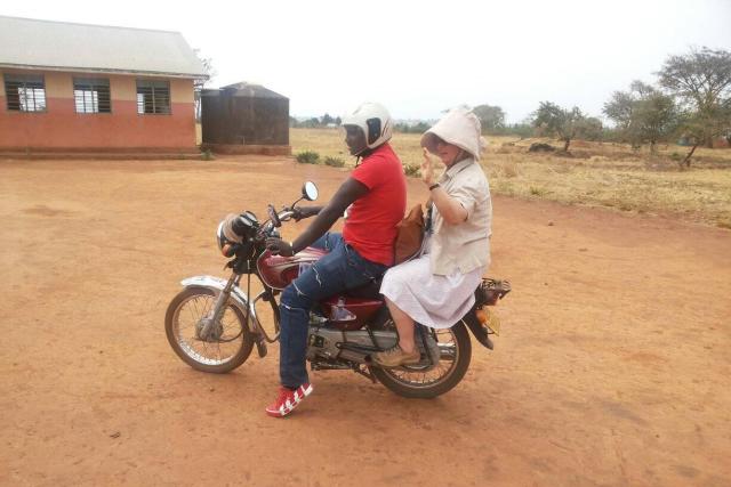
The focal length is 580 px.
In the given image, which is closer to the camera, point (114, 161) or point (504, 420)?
point (504, 420)

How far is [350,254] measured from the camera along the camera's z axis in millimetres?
3283

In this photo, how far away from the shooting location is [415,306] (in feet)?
10.5

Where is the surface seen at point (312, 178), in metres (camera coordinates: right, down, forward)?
(-1.38, -1.70, 15.08)

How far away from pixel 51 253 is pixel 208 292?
4.05m

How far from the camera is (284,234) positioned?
27.4 ft

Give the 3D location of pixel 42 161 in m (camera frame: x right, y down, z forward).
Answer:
(-9.90, -2.52, 17.75)

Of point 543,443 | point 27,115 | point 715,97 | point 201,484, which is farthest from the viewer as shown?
point 715,97

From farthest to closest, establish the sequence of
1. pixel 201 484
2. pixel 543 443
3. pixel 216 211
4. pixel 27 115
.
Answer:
pixel 27 115
pixel 216 211
pixel 543 443
pixel 201 484

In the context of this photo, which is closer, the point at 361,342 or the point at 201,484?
the point at 201,484

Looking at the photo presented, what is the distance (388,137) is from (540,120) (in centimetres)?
3349

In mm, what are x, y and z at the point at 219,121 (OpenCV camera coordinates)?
(-5534, -4644, 21984)

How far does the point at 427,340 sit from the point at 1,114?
19.1 metres

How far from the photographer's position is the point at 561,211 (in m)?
11.2

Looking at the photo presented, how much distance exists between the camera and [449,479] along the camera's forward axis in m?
2.88

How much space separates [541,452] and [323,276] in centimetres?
154

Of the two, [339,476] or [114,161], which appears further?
[114,161]

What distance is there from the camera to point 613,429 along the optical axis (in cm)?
342

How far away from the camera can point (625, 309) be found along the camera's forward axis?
18.8 ft

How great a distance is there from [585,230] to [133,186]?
949cm

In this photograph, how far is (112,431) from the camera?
3166mm

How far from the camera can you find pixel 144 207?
33.7ft

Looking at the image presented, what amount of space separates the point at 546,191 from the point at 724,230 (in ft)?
15.0
